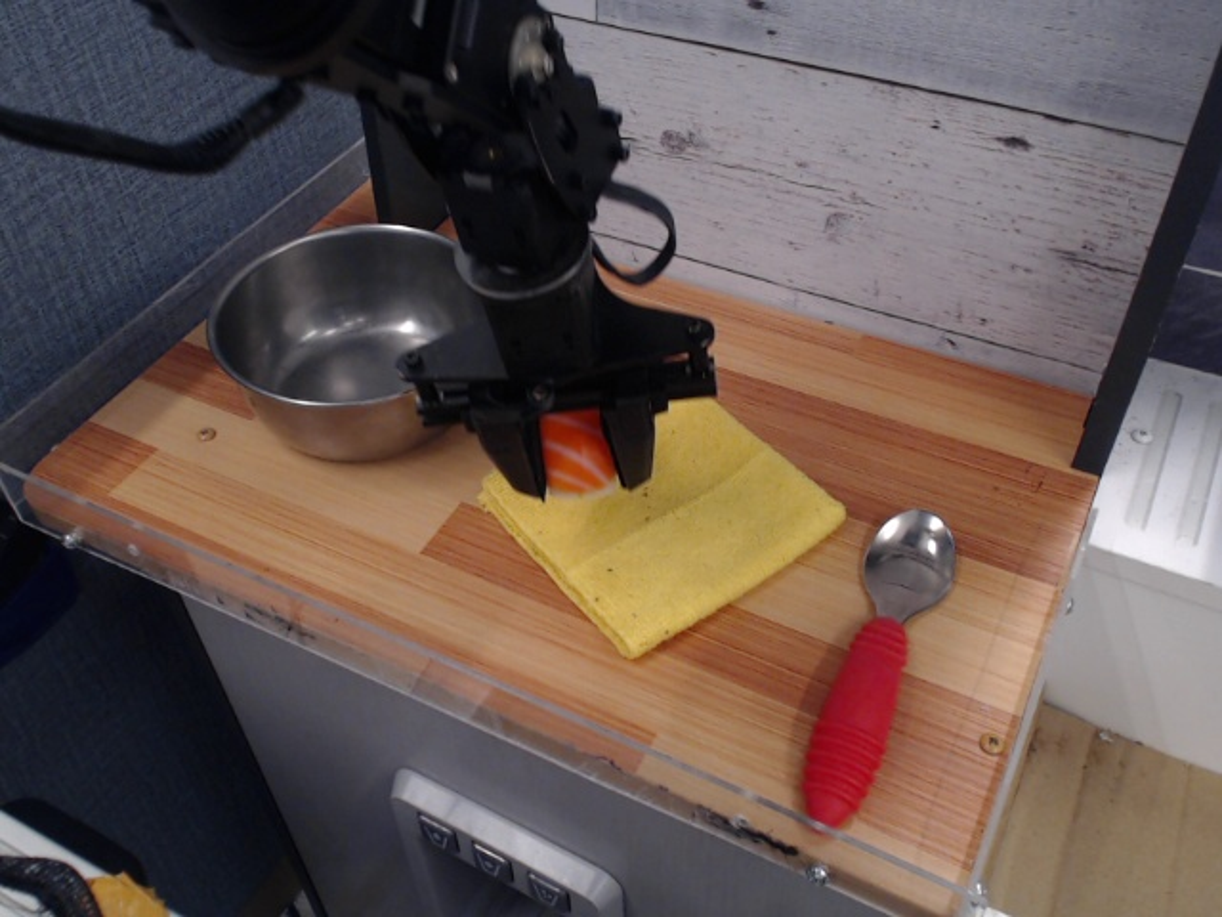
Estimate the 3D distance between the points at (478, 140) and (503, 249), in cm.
3.0
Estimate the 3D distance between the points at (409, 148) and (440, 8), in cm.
6.5
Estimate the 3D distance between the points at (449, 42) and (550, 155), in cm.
5.0
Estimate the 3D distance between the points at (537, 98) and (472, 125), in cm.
1.8
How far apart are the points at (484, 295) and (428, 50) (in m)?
0.092
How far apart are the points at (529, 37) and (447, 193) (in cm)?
5.6
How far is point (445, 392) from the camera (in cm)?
39.4
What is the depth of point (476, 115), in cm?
26.4
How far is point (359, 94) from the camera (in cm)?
26.6
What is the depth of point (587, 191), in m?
0.319
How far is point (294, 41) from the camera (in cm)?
21.1
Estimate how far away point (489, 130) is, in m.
0.279
